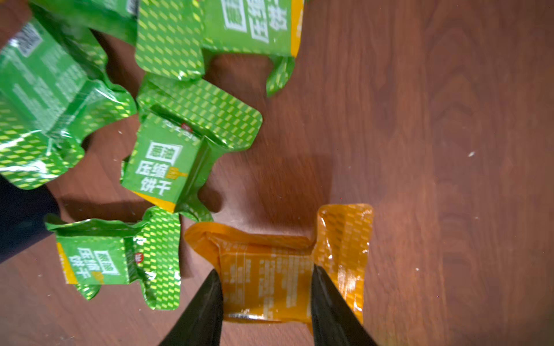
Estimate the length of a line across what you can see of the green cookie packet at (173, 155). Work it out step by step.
Physical span ≈ 6.3 cm
Edge pixels: (150, 201), (212, 84)
Span in the image = √((212 - 150)² + (201 - 84)²) = 132 px
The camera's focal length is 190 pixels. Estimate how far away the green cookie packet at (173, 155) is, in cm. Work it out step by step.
Depth = focal length × physical span / span in the image = 190 × 6.3 / 132 = 9.1 cm
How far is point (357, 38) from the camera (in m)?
0.098
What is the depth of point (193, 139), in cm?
9.4
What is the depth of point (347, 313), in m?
0.066
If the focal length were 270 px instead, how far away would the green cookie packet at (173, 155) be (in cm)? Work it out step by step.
Depth = focal length × physical span / span in the image = 270 × 6.3 / 132 = 12.9 cm
